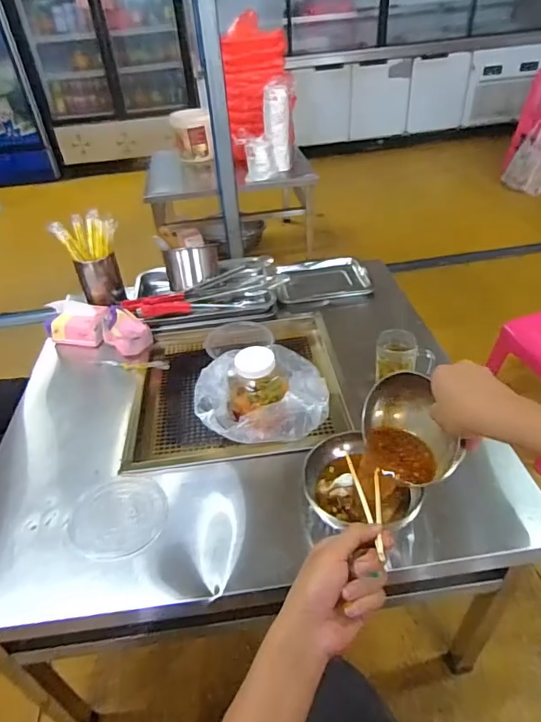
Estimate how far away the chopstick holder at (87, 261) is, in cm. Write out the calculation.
Opposite edges: (73, 214), (121, 302)
Physical size ≈ 24.0 cm
Apparent size = √((121 − 73)² + (302 − 214)²) = 100 px
Focal length ≈ 470 px
Distance = focal length × physical size ÷ apparent size = 470 × 24.0 ÷ 100 = 112.8 cm
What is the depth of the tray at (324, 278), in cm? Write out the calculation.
Opposite edges: (277, 291), (371, 280)
Physical size ≈ 25.1 cm
Apparent size = √((371 − 277)² + (291 − 280)²) = 95 px
Distance = focal length × physical size ÷ apparent size = 470 × 25.1 ÷ 95 = 124.2 cm
